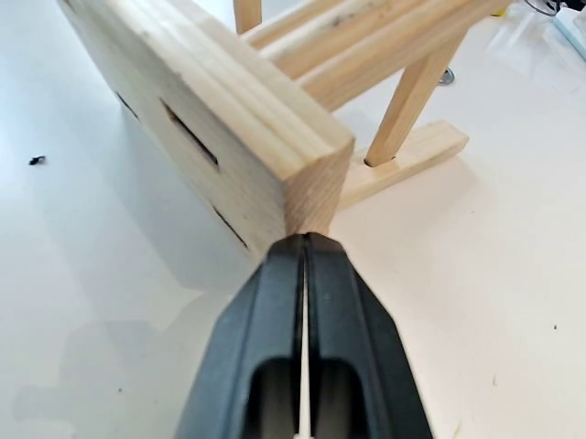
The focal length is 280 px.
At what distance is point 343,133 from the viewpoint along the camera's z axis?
7.7cm

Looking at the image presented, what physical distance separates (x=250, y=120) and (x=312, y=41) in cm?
5.4

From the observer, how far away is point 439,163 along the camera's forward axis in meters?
0.269

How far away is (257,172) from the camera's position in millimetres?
78

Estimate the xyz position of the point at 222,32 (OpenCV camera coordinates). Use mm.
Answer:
(-24, -66, 91)

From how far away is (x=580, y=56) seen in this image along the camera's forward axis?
472 millimetres

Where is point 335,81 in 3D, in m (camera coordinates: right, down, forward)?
(0.014, -0.057, 0.104)

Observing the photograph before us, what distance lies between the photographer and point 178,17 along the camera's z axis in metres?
0.093

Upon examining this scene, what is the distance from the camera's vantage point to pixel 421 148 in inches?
9.93

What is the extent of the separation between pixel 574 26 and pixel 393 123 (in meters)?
0.644

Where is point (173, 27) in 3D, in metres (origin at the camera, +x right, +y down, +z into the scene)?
(-0.041, -0.068, 0.091)

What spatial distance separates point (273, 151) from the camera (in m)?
0.073

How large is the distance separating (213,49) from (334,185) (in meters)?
0.057

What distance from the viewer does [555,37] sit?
0.500 metres

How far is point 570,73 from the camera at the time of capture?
1.392ft
